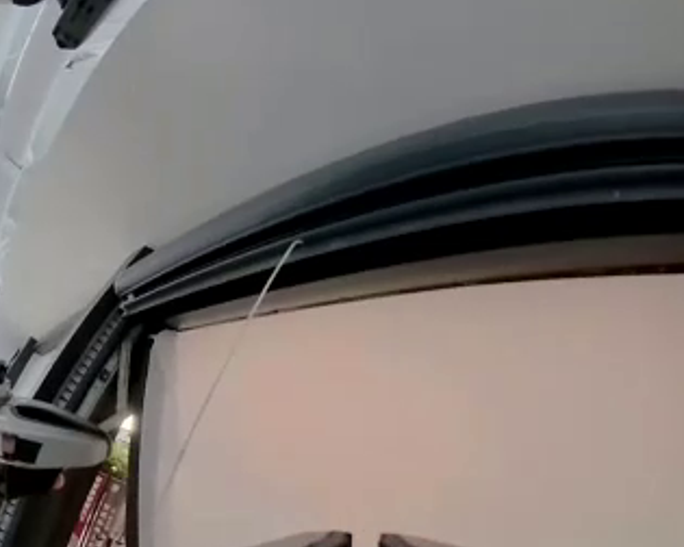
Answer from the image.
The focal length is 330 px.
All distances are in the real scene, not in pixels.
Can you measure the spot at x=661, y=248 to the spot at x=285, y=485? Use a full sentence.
The vector from the spot at x=661, y=248 to the spot at x=285, y=485 has a length of 0.434 meters.
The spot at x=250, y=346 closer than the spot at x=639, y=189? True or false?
False
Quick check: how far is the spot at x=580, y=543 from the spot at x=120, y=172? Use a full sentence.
Measured point to point, the spot at x=580, y=543 and the spot at x=120, y=172 are 0.751 meters apart.
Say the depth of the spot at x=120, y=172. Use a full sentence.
The depth of the spot at x=120, y=172 is 0.510 meters.
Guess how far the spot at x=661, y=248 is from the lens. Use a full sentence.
Seen from the camera, the spot at x=661, y=248 lies at a depth of 0.206 meters.
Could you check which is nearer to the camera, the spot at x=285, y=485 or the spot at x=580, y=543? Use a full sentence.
When the spot at x=285, y=485 and the spot at x=580, y=543 are compared by distance to the camera, the closer is the spot at x=580, y=543.
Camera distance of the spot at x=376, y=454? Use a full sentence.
From the viewpoint of this photo, the spot at x=376, y=454 is 0.276 meters away.
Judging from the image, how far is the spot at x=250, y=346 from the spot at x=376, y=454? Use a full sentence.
distance from the spot at x=250, y=346 to the spot at x=376, y=454 is roughly 0.239 meters
